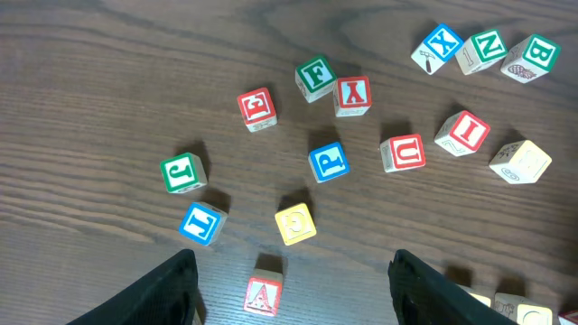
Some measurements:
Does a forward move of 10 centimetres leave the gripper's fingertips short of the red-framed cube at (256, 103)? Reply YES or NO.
YES

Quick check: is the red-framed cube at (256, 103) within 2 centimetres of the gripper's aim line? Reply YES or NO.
NO

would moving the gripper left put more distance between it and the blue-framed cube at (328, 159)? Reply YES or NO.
YES

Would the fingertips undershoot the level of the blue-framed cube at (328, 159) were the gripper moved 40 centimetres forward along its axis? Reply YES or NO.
NO

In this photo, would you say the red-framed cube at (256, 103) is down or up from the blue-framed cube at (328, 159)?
up

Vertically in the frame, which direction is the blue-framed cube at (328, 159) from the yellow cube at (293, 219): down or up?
up

